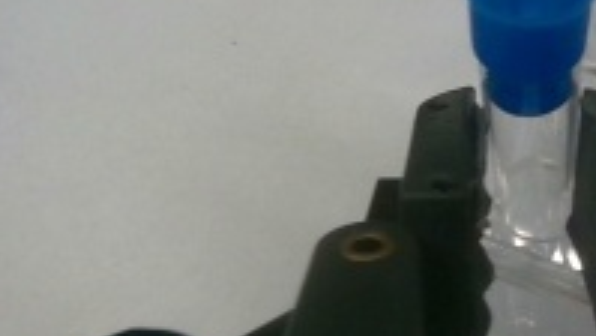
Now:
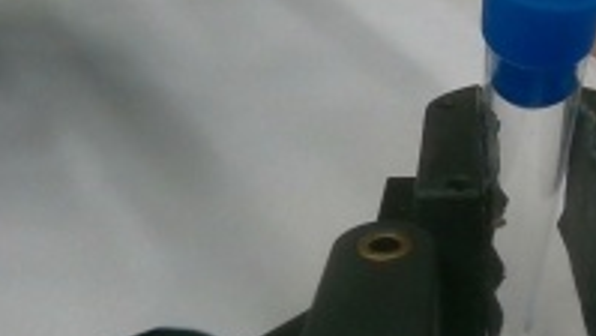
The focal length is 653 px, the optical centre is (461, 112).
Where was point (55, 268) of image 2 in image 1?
out of view
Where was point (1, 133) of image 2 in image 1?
out of view
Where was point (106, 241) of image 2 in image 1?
out of view
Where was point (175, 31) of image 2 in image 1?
out of view
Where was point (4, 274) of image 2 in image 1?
out of view
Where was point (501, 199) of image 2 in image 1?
on the gripper
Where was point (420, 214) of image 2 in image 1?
on the gripper
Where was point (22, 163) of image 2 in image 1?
out of view
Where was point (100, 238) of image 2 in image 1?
out of view
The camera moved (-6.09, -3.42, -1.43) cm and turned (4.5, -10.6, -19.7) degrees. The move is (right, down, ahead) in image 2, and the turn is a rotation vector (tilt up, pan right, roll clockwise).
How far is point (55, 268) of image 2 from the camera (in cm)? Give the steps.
In image 1: out of view, so can't triangulate
Estimated depth ≈ 22.7 cm
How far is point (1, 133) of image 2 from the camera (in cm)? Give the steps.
In image 1: out of view, so can't triangulate
Estimated depth ≈ 26.7 cm
